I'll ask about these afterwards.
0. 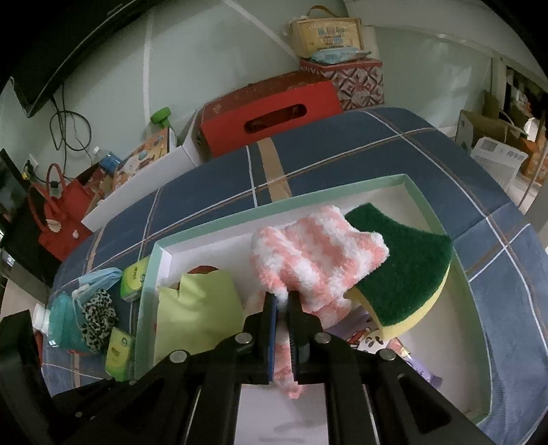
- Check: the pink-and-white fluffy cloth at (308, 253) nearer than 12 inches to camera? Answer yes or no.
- Yes
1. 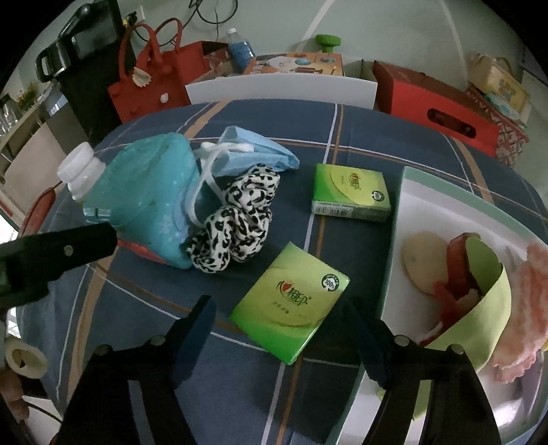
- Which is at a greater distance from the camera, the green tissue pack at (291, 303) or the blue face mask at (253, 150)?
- I think the blue face mask.
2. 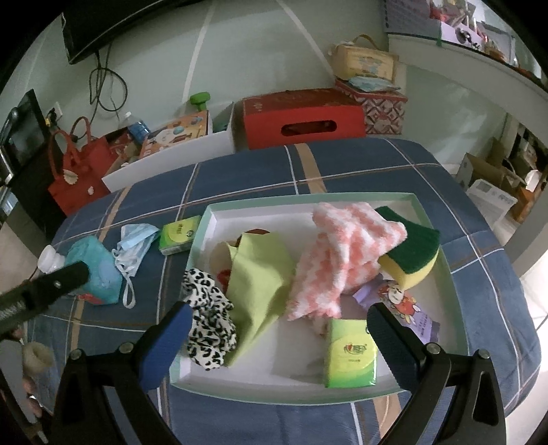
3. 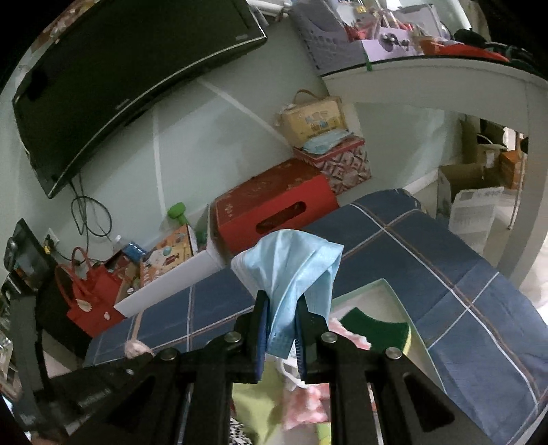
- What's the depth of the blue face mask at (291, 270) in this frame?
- Estimated at 4.4 inches.
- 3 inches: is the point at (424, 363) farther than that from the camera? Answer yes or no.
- Yes
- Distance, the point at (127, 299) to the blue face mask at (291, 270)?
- Looks like 25.0 inches.
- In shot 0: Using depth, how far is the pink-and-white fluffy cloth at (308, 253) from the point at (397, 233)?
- The distance is about 2.5 inches.
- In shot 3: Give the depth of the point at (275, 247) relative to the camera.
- The point at (275, 247) sits about 4.9 inches away.
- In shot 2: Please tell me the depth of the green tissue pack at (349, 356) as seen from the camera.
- Somewhere near 5.9 inches.
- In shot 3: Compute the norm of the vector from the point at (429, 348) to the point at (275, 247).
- They're about 9.4 inches apart.
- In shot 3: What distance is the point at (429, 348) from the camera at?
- It's 7.3 inches away.
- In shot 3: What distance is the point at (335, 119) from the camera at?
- The depth is 23.9 inches.
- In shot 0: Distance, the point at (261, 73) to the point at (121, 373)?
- It comes to 30.8 inches.
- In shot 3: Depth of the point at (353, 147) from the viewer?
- 22.9 inches.
